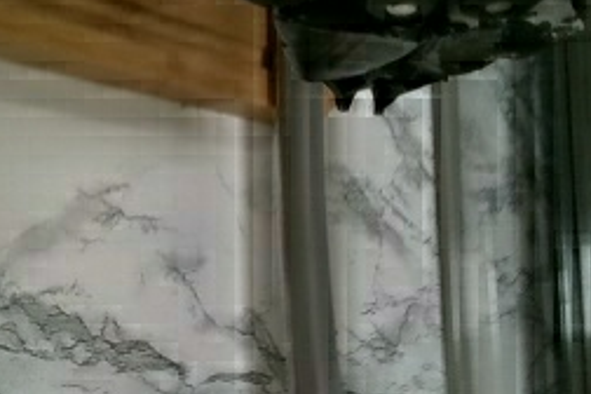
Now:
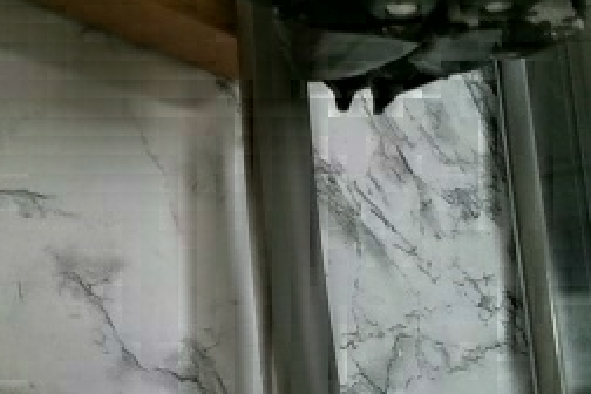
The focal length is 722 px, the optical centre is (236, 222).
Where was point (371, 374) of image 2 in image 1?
[385, 332]
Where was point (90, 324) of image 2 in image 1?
[184, 298]
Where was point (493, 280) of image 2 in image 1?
[510, 260]
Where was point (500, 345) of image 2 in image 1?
[512, 312]
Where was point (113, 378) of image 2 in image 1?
[199, 332]
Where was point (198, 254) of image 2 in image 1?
[256, 251]
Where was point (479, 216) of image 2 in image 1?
[502, 209]
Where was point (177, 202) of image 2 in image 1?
[242, 216]
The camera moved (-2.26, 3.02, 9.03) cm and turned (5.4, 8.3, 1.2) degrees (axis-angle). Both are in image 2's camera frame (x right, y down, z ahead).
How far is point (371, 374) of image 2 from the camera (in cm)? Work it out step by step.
In image 1: (385, 332)
Lens distortion: small
Without the rotation = (385, 332) rotated by (-5.4, -8.3, -1.2) degrees = (283, 398)
Shift in x = 283 - 371 = -88 px
Pixels from centre = 283 - 236 = 47 px
Depth = (focal length * move right - pixels from centre * move ahead) / shift = (722 * (-2.26) - 47 * 9.03) / (-88) = (-1631.72 - 424.41) / (-88) = -2056.13 / (-88) = 23.4 cm
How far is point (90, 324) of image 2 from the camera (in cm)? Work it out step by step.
In image 1: (184, 298)
Lens distortion: small
Without the rotation = (184, 298) rotated by (-5.4, -8.3, -1.2) degrees = (78, 372)
Shift in y = 372 - 324 = 48 px
Pixels from centre = 372 - 222 = 150 px
Depth = (focal length * move down - pixels from centre * move ahead) / shift = (722 * 3.02 - 150 * 9.03) / 48 = (2180.44 - 1354.5) / 48 = 825.94 / 48 = 17.2 cm
